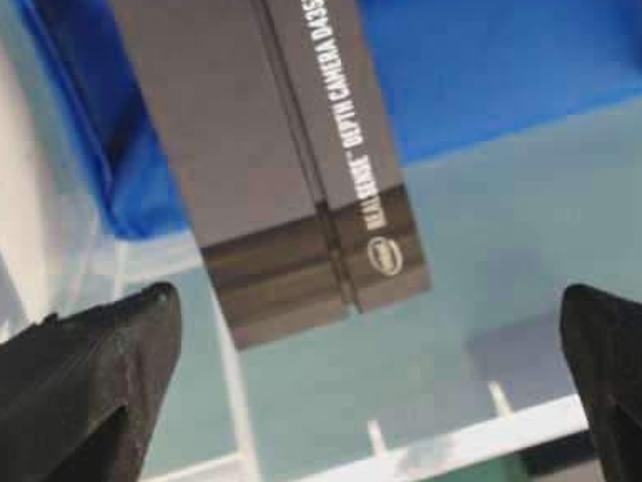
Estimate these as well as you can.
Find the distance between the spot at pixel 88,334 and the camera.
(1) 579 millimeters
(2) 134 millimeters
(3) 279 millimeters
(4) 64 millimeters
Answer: (2)
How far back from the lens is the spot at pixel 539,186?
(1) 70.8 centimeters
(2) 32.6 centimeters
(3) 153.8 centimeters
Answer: (2)
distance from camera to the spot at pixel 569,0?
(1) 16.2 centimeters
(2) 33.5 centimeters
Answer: (2)
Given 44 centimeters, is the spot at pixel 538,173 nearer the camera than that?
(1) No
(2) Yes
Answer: (2)
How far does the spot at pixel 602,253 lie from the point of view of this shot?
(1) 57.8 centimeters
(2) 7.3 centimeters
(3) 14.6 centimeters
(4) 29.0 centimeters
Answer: (4)
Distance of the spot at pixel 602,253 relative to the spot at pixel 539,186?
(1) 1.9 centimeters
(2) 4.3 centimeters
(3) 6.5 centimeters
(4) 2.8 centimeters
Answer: (2)
